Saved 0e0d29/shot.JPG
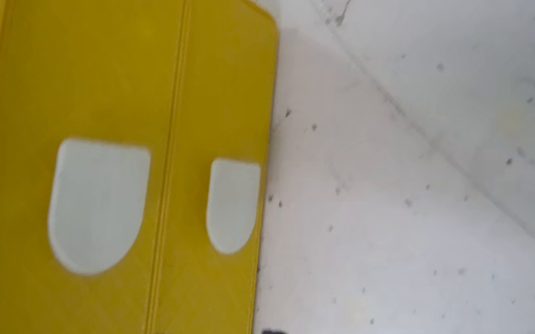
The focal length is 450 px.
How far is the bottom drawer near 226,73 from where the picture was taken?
The depth is 199 mm.
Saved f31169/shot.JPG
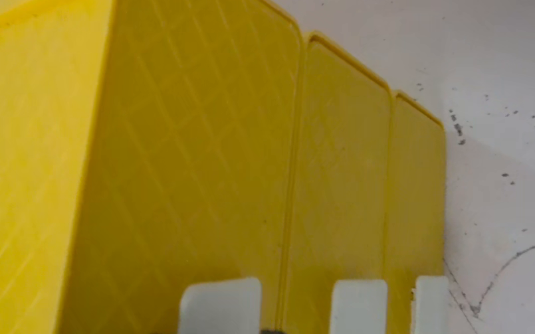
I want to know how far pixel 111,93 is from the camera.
Depth: 84 mm.
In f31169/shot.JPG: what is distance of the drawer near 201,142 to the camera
Maybe 105 mm.
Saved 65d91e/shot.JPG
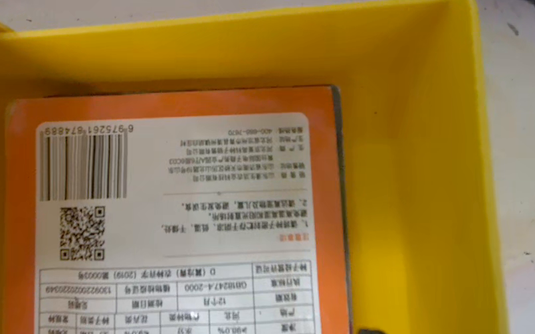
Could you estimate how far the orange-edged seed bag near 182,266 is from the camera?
The camera is 149 mm from the orange-edged seed bag near 182,266.
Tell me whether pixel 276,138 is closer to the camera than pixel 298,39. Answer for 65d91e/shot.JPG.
No.
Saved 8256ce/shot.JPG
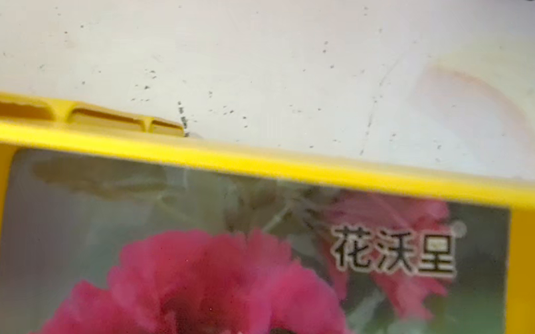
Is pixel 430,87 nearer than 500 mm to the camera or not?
Yes.
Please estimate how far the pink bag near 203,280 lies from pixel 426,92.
The distance is about 192 mm.
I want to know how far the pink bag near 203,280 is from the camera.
Its depth is about 99 mm.
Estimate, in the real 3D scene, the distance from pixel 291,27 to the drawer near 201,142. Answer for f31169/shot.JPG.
48 mm
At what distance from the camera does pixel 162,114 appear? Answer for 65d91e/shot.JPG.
Roughly 151 mm.
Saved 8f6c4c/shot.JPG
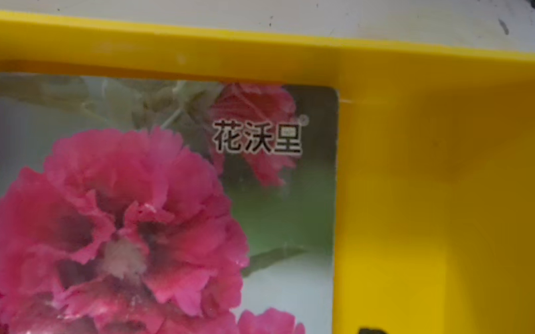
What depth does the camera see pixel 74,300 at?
The depth is 126 mm.
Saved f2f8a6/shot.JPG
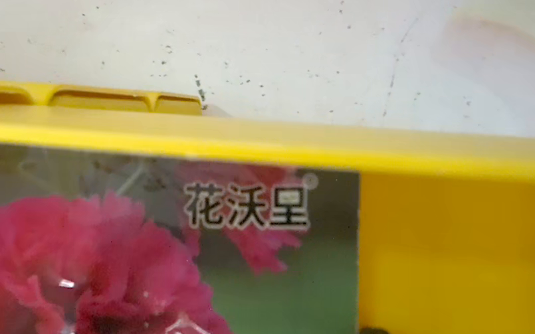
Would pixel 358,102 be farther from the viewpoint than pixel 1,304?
Yes.
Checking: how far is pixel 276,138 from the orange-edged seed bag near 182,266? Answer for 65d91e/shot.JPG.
approx 50 mm
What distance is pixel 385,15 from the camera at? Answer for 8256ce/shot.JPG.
It's 250 mm away.
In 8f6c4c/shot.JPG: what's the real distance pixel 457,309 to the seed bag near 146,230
90 mm or so.
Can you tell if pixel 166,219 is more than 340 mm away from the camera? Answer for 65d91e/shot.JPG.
No.
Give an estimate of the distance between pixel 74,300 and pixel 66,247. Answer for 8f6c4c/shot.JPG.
Estimated: 14 mm.
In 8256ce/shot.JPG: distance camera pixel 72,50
It's roughly 255 mm from the lens.
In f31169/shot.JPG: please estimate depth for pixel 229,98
Close to 112 mm.
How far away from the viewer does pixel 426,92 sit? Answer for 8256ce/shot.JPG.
The depth is 252 mm.
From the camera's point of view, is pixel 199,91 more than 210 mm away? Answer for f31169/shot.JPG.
No.
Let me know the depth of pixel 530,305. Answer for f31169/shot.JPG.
Maybe 239 mm.
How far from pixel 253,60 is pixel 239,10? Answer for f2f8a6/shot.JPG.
Around 28 mm, point to point.
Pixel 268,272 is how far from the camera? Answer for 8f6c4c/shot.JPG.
About 136 mm from the camera.
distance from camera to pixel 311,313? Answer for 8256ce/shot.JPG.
I'd say 101 mm.
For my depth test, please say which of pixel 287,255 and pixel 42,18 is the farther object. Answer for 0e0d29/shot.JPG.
I think pixel 287,255.
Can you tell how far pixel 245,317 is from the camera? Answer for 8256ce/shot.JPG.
The camera is 99 mm from pixel 245,317.
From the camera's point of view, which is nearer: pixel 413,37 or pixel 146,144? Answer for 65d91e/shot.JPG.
Pixel 413,37 is closer to the camera.
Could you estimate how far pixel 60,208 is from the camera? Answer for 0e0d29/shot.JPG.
It's about 126 mm away.
